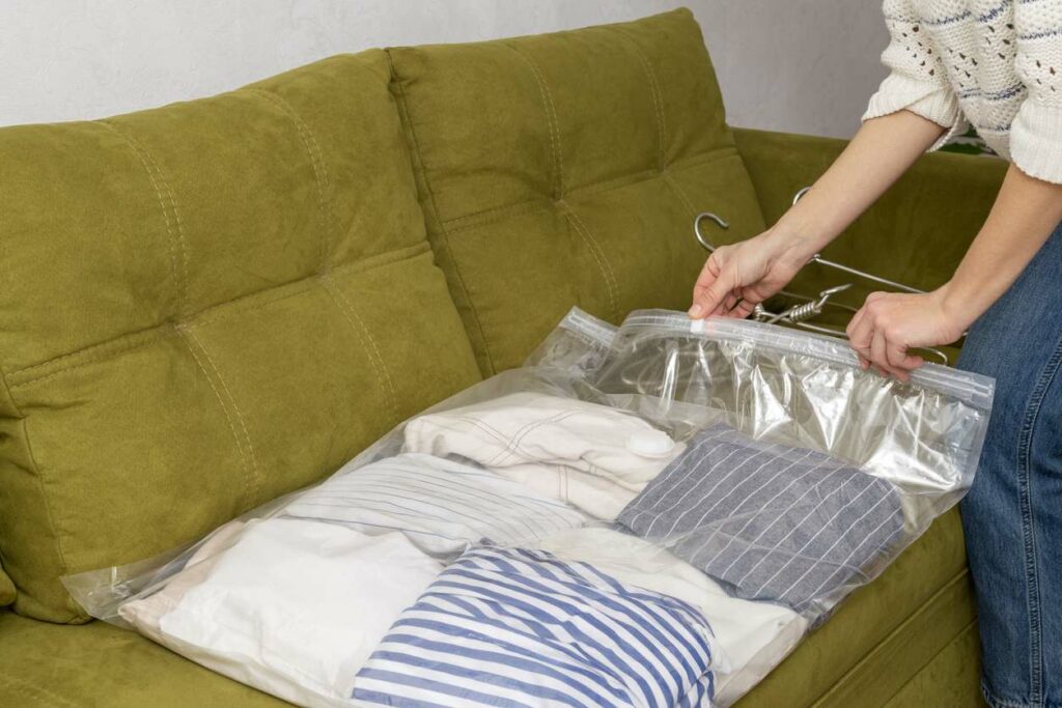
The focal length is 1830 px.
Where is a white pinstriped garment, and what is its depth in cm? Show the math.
Location: (769, 518)
Opposite edges: (635, 499), (900, 535)
Apparent span = √((900 − 635)² + (535 − 499)²) = 267 px
Actual span ≈ 29.0 cm
Depth = focal length × actual span ÷ apparent span = 1830 × 29.0 ÷ 267 = 198.8 cm
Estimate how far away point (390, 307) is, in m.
2.265
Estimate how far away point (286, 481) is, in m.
2.102
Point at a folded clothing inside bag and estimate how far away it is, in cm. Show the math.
Location: (435, 504)
Opposite edges: (290, 502), (585, 519)
Apparent span = √((585 − 290)² + (519 − 502)²) = 295 px
Actual span ≈ 31.9 cm
Depth = focal length × actual span ÷ apparent span = 1830 × 31.9 ÷ 295 = 197.9 cm
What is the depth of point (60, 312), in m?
1.947
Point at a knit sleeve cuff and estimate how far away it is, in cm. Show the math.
Location: (919, 104)
Opposite edges: (877, 90), (966, 121)
Apparent span = √((966 − 877)² + (121 − 90)²) = 94 px
Actual span ≈ 11.4 cm
Depth = focal length × actual span ÷ apparent span = 1830 × 11.4 ÷ 94 = 221.9 cm
